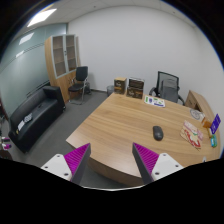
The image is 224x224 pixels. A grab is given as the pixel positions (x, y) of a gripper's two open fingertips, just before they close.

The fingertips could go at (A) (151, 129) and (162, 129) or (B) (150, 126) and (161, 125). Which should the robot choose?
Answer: A

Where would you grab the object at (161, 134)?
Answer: [[151, 137], [164, 137]]

